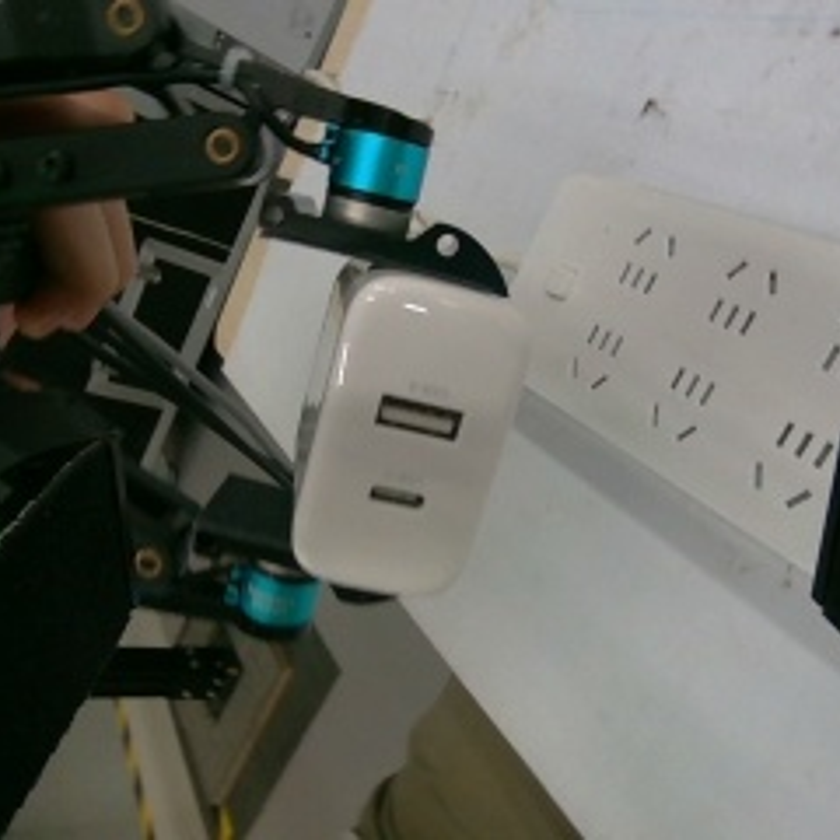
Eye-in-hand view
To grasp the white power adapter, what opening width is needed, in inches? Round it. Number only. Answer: 1
